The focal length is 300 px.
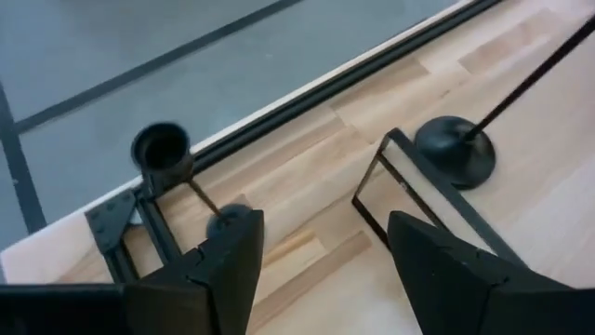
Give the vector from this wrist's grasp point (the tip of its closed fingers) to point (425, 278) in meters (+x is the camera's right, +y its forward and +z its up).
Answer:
(0.024, -0.028, -0.010)

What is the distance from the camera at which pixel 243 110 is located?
1433 mm

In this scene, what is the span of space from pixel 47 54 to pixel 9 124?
433 millimetres

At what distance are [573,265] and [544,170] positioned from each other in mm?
126

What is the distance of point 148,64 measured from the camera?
5.102ft

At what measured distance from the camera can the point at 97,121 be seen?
4.667 feet

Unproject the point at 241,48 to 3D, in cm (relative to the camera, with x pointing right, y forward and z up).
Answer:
(-31.2, 159.0, 64.6)

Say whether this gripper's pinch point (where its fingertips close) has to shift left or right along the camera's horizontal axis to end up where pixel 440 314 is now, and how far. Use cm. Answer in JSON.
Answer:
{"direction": "right", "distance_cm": 2.5}

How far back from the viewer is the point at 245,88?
1.48m

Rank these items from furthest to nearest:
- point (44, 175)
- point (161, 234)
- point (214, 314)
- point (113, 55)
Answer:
point (113, 55) → point (44, 175) → point (161, 234) → point (214, 314)

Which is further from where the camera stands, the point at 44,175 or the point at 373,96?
the point at 44,175

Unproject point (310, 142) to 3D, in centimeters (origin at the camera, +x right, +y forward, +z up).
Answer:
(1.5, 42.8, 4.0)

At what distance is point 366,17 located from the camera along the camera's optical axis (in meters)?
1.66

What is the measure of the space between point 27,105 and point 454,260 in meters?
1.98

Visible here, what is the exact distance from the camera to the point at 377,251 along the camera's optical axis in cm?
37.0

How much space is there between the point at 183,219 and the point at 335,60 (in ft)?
4.45

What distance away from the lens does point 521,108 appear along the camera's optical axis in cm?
45.2

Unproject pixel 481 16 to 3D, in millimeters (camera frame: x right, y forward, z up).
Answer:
(318, 523, 272)

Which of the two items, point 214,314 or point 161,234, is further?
point 161,234

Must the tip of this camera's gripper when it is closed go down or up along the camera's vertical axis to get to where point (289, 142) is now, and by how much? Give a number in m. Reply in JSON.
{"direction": "up", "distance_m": 0.059}

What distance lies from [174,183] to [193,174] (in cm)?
2.7

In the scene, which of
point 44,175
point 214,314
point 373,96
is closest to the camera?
point 214,314

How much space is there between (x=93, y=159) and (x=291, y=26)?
1.19 meters

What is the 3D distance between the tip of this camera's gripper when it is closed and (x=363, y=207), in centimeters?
29.0

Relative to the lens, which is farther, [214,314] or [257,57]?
[257,57]

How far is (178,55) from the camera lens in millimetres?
1579

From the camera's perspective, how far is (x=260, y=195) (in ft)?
1.31
